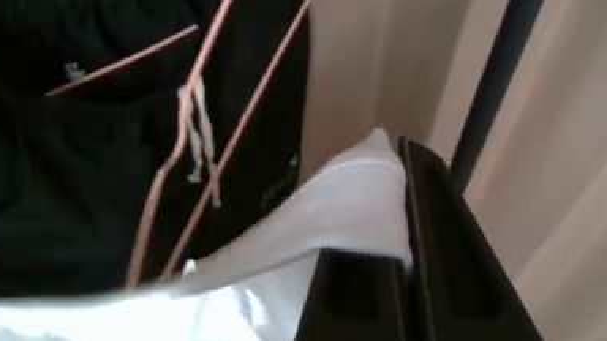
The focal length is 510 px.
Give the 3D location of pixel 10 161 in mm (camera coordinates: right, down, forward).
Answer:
(-248, -7, 463)

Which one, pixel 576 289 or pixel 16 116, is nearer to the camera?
pixel 16 116

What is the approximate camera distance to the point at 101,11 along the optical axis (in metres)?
0.464

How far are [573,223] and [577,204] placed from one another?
0.046 m

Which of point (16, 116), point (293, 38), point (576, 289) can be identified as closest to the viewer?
point (16, 116)

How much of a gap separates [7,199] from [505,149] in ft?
1.947

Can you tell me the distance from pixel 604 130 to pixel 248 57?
1.445 ft

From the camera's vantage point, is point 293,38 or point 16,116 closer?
point 16,116

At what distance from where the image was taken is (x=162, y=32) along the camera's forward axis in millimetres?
490

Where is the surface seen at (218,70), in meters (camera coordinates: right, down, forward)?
(-0.086, -0.105, 0.551)

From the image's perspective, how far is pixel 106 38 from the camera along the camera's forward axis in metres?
0.479

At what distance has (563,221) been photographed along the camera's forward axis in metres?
0.752

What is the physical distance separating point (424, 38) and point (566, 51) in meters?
0.165

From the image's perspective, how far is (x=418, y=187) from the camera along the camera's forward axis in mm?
106

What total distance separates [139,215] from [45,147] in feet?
0.470

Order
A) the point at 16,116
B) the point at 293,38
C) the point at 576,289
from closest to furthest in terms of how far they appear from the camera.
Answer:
the point at 16,116 → the point at 293,38 → the point at 576,289

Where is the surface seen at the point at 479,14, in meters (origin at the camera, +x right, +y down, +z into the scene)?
(0.200, -0.177, 0.568)

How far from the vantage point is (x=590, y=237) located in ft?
2.477

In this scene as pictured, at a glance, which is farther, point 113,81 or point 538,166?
point 538,166

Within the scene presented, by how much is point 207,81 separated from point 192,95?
2.6 centimetres

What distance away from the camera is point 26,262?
0.559 metres

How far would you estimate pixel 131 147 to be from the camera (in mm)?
508

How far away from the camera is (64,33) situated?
1.517ft
